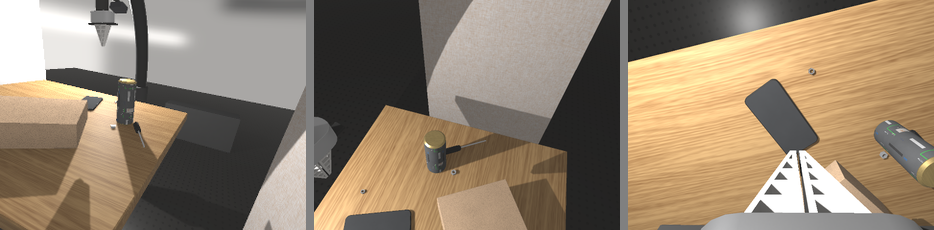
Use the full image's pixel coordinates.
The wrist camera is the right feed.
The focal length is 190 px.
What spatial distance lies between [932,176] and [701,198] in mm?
438

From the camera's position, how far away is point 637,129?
14.70 inches

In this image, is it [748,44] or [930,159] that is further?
[748,44]

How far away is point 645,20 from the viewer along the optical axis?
3.101ft

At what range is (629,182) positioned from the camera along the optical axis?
1.366 ft

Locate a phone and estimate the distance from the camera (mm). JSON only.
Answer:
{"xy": [781, 117], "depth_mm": 362}

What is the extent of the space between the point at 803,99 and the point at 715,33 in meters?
0.814

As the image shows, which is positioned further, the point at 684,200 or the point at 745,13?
the point at 745,13

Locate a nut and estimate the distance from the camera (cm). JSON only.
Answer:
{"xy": [812, 72], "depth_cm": 33.9}

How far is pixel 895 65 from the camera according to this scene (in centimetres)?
34.1

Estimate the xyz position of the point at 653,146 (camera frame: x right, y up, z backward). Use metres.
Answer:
(-0.257, -0.063, -0.387)

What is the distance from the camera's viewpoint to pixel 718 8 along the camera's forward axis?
93.4 centimetres

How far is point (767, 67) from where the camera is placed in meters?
0.338

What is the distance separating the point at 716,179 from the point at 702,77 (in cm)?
22.3

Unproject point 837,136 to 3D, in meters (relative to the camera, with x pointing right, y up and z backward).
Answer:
(0.114, -0.043, -0.389)

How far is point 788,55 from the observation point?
0.331m

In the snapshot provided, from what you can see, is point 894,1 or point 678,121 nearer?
point 894,1

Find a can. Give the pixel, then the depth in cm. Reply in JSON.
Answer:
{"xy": [907, 151], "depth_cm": 29.0}

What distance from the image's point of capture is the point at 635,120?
0.367 metres

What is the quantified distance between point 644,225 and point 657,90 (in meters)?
0.345
